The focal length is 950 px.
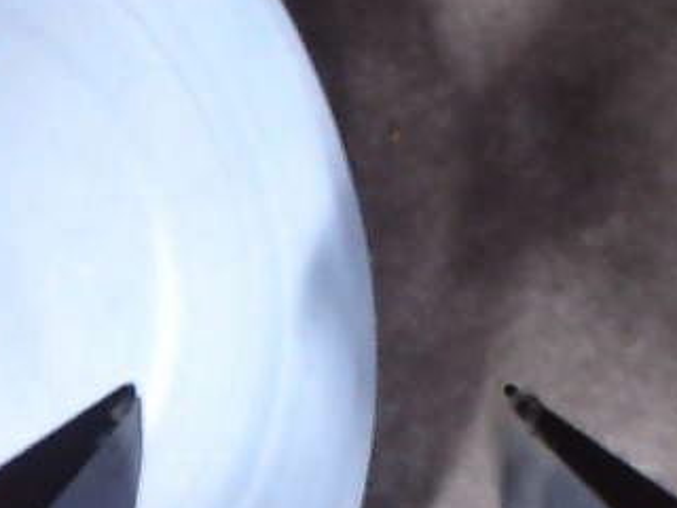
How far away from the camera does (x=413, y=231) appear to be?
0.158 meters

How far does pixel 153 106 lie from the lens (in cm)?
16.2

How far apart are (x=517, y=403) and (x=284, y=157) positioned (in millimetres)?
50

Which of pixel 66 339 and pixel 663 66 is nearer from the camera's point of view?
pixel 663 66

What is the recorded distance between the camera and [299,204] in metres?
0.145

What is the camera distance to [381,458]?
6.65 inches

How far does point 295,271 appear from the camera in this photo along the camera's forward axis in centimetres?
15.3

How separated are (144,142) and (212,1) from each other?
33 millimetres

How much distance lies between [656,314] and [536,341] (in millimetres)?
19

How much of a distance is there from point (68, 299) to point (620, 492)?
0.109 meters

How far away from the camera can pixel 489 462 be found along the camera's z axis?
0.162 m

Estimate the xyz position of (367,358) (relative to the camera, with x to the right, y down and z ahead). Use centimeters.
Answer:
(0.4, 1.5, 13.6)

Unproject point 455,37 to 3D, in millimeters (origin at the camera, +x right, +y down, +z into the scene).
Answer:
(18, -34, 149)

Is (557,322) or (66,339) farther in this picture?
(66,339)

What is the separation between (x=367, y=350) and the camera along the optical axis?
0.446 ft

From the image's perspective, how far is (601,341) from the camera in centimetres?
15.2

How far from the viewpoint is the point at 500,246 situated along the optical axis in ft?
0.505

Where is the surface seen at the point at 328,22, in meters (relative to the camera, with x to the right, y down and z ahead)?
(-0.002, -0.038, 0.155)
